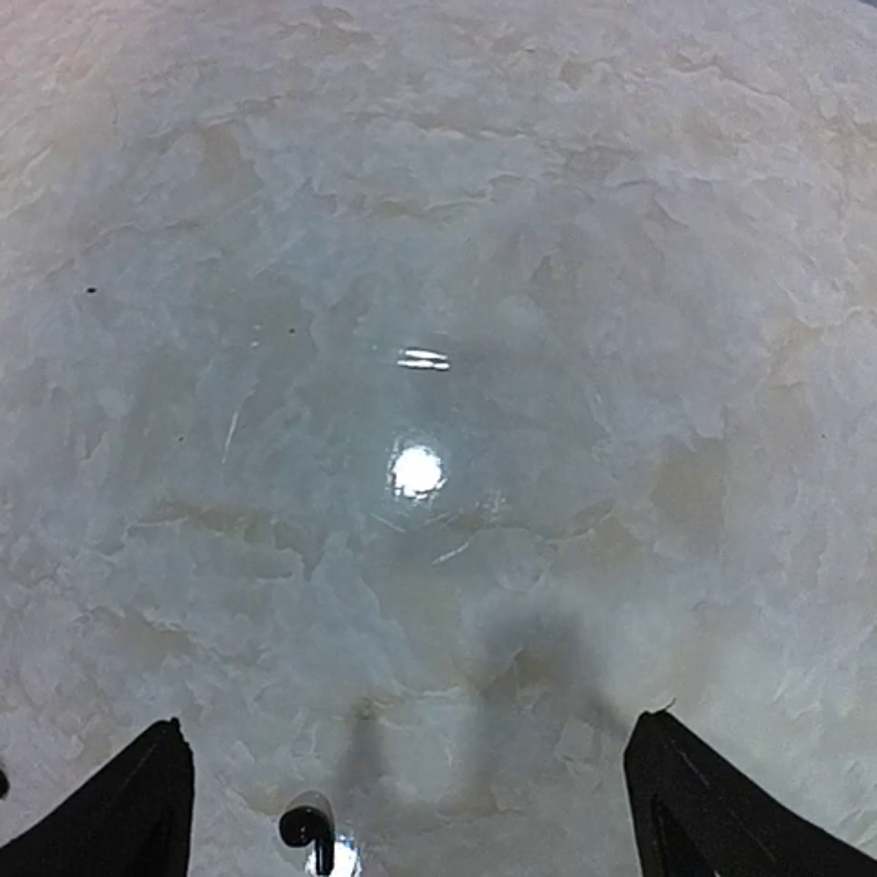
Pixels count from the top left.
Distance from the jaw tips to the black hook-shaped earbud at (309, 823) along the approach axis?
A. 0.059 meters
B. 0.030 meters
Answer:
A
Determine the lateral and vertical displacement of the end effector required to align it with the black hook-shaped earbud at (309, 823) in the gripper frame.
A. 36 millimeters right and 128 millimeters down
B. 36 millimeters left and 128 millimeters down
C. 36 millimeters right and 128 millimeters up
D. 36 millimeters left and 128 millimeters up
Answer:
B
